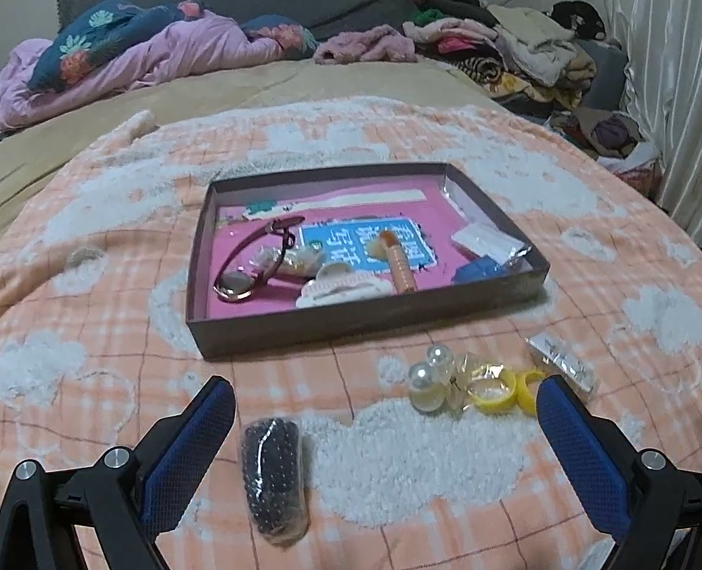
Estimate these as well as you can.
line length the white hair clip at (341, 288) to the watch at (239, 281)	9.3 cm
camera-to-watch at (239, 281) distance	31.3 cm
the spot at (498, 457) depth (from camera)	21.6 cm
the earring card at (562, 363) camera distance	24.2 cm
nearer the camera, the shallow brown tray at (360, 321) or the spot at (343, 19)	The shallow brown tray at (360, 321)
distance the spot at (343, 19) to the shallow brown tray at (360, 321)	198.6 cm
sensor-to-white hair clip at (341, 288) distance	28.9 cm
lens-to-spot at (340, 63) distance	125.5 cm
